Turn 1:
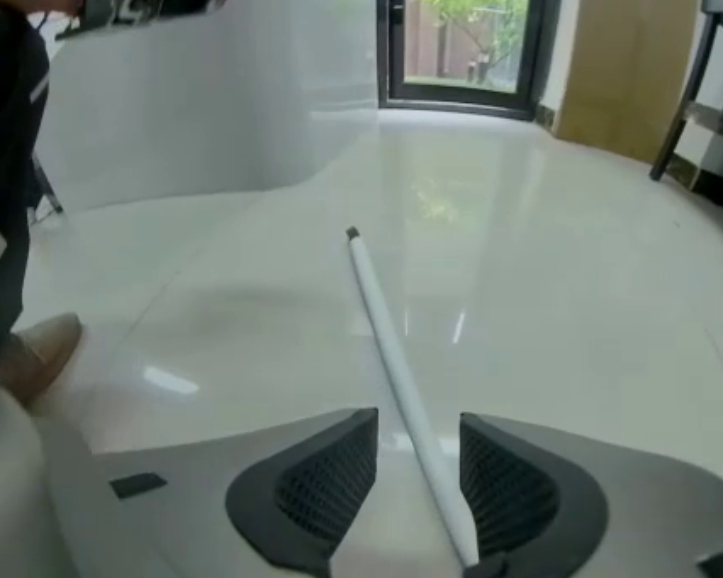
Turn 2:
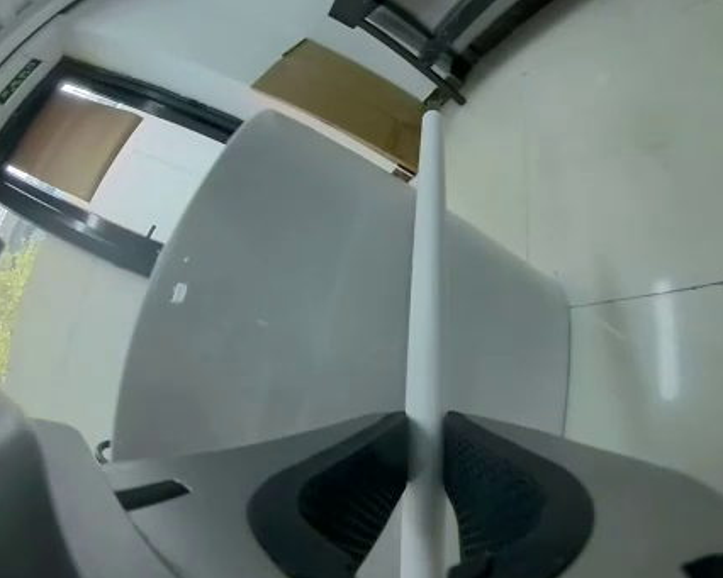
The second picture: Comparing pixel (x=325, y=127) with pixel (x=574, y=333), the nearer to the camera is pixel (x=574, y=333).
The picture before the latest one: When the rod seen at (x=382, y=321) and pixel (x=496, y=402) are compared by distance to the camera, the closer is pixel (x=496, y=402).
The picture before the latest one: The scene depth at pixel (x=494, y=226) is 14.7 inches.
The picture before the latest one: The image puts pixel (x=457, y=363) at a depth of 8.8 inches.
